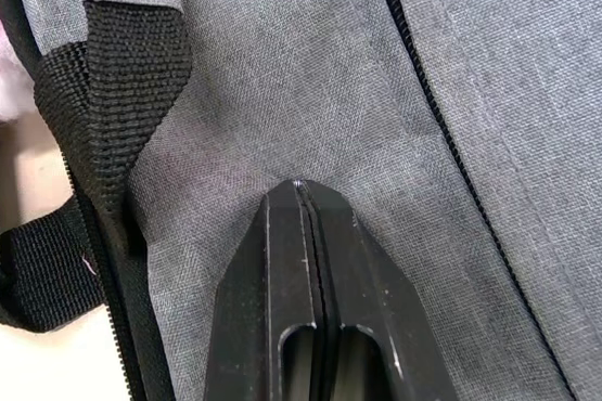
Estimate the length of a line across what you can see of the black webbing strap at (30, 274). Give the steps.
Physical size ≈ 3.1 cm
Endpoints: (9, 231), (57, 327)
Apparent size = √((57 - 9)² + (327 - 231)²) = 107 px
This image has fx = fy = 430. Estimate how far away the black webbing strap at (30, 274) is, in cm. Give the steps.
Depth = focal length × physical size / apparent size = 430 × 3.1 / 107 = 12.5 cm
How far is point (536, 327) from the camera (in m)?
0.082
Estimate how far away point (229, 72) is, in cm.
10.2
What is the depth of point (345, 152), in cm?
9.8
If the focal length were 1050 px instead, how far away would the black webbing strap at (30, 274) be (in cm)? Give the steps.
Depth = focal length × physical size / apparent size = 1050 × 3.1 / 107 = 30.4 cm
